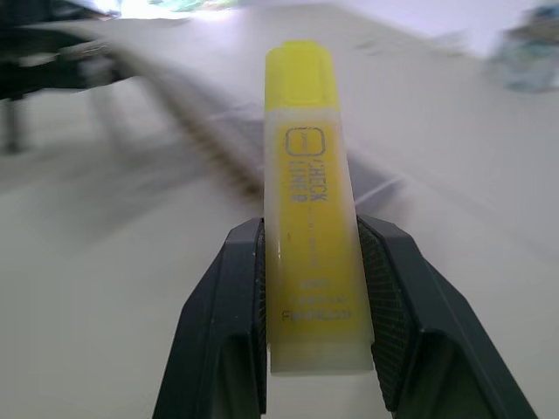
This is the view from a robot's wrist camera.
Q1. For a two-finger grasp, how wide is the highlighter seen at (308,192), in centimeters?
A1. About 2.3 centimeters across.

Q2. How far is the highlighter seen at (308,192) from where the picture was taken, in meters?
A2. I'd say 0.090 meters.

